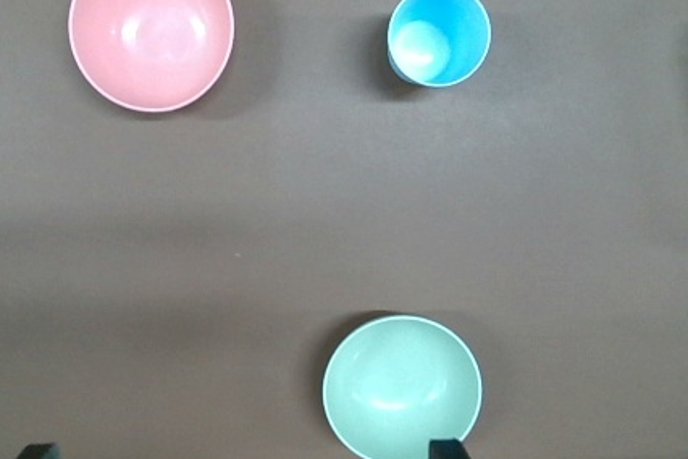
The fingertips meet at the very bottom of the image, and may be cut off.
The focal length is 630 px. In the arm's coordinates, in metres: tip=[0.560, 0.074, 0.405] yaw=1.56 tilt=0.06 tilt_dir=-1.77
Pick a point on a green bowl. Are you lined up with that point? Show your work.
Green bowl: pixel (401, 388)
Going straight down, the gripper lands at: (298, 239)
Error right in the image ≈ 0.093 m
Error up in the image ≈ -0.139 m
Image right, in the arm's axes = (cos(yaw), sin(yaw)) = (cos(1.56), sin(1.56)) = (0.011, 1.000)
Image up, in the arm's axes = (-sin(yaw), cos(yaw)) = (-1.000, 0.011)
Move = error right · image right + error up · image up = 0.093 · (0.011, 1.000) + (-0.139) · (-1.000, 0.011) = (0.140, 0.091) m
Goal = tip + move = (0.560, 0.074) + (0.140, 0.091) = (0.700, 0.165) m
Distance to move = √(0.140² + 0.091²) = 0.167 m
Lined up (within 0.02 m)? 0.167 ≥ 0.02, so no
